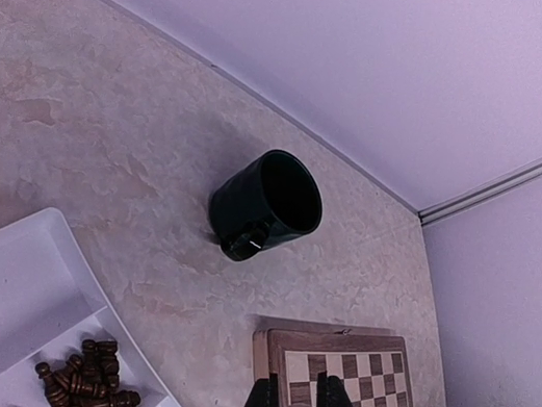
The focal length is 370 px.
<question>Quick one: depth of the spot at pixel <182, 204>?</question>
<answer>Approximately 0.364 m.</answer>
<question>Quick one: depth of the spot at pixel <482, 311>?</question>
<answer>Approximately 0.696 m.</answer>
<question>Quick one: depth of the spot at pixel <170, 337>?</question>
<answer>Approximately 0.296 m.</answer>
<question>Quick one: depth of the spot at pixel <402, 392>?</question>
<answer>Approximately 0.461 m.</answer>
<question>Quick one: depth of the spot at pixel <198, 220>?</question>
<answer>Approximately 0.371 m.</answer>
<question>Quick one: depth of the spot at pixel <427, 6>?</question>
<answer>Approximately 0.414 m.</answer>
